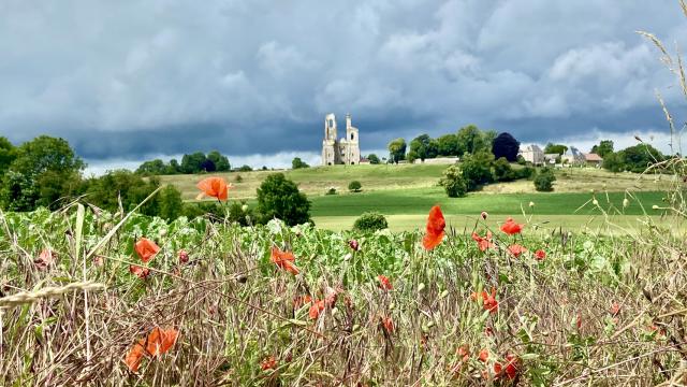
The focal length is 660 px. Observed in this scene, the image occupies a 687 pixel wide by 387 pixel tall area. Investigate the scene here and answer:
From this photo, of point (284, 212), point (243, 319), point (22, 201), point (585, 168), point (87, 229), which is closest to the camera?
point (243, 319)

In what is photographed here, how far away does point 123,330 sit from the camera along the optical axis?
91.0 inches

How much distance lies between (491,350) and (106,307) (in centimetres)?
149

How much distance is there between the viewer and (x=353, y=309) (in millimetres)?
3021

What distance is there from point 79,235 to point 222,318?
117 cm

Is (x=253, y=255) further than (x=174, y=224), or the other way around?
(x=174, y=224)

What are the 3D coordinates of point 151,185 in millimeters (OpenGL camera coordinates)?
(-10166, 427, -35125)

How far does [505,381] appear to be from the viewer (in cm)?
261

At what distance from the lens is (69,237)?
8.45 ft

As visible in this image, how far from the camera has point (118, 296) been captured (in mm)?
3104

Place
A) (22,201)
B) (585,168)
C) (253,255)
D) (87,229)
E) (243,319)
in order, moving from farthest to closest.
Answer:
(585,168)
(22,201)
(87,229)
(253,255)
(243,319)

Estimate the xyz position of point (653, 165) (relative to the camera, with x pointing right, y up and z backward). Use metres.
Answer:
(1.57, 0.14, -3.36)

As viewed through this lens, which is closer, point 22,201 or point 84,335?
point 84,335

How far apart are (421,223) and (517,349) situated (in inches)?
1246

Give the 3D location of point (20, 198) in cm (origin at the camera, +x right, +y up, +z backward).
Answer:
(-2302, -34, -4725)

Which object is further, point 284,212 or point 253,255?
point 284,212

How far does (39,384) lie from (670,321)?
2.75 metres

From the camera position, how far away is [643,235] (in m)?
4.65

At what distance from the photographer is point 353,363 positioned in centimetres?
265

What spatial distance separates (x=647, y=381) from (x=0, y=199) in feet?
171

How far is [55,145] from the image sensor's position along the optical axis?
6556 centimetres

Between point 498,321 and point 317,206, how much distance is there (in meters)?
52.2

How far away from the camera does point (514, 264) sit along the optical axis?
4312 mm
